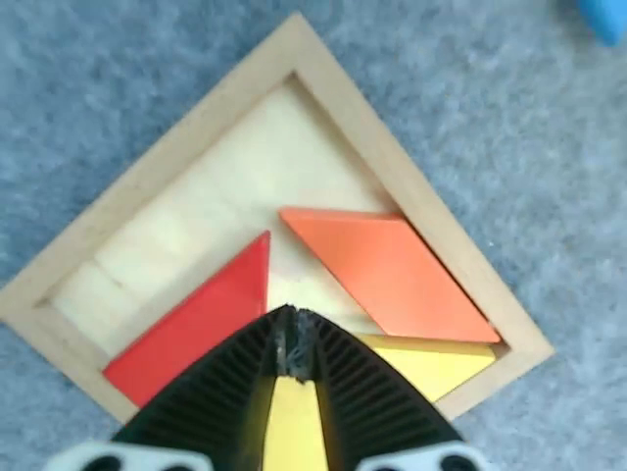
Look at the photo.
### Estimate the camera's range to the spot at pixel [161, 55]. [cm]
I'd say 12.8 cm.

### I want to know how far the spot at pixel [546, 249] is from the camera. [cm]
14.8 cm, roughly.

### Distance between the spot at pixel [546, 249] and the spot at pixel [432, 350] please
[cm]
They're about 5.0 cm apart.

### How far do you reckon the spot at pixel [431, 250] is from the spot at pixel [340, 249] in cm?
It's about 3.0 cm.

